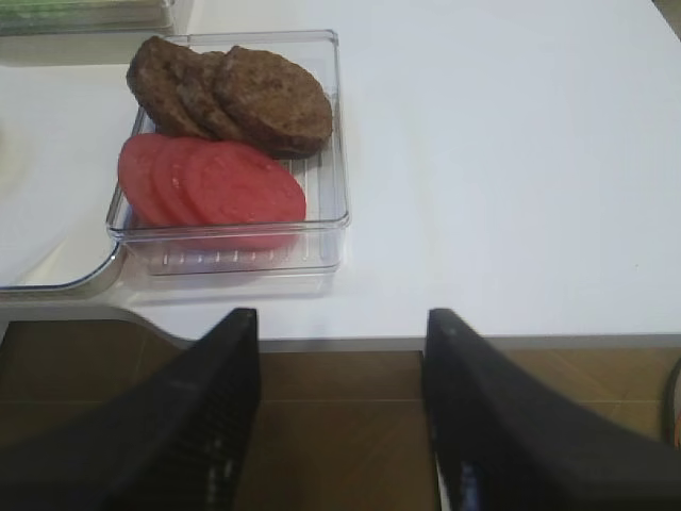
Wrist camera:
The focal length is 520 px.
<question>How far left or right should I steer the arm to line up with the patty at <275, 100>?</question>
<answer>Probably 45 mm left.</answer>
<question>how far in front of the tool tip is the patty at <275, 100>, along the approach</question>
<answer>Estimated 268 mm.</answer>
